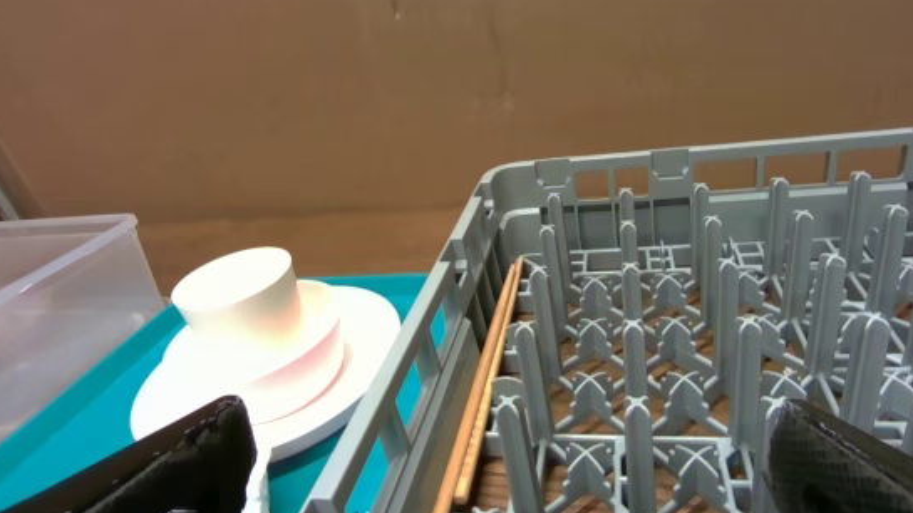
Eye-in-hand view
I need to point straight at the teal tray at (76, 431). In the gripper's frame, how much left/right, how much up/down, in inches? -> Left by 12.3 in, down by 8.7 in
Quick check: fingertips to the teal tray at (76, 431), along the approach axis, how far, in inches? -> Around 8.5 in
